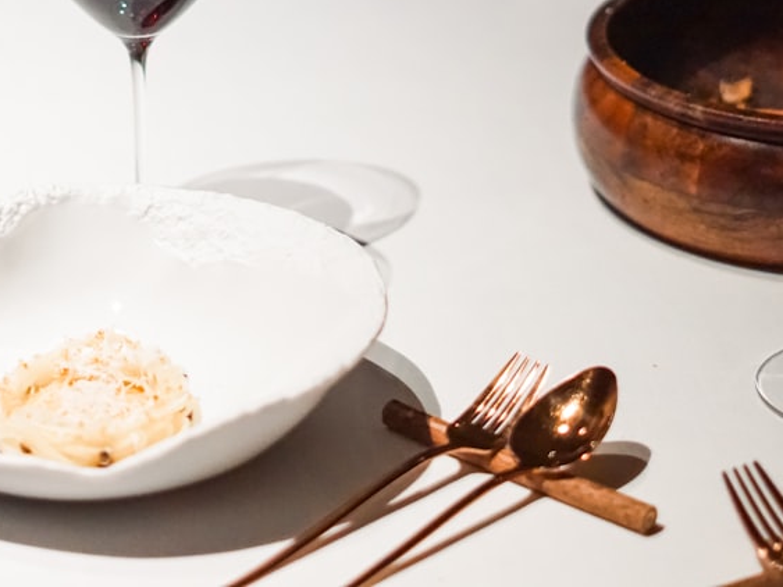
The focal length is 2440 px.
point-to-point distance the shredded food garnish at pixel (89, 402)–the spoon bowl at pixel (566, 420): 19.9 centimetres
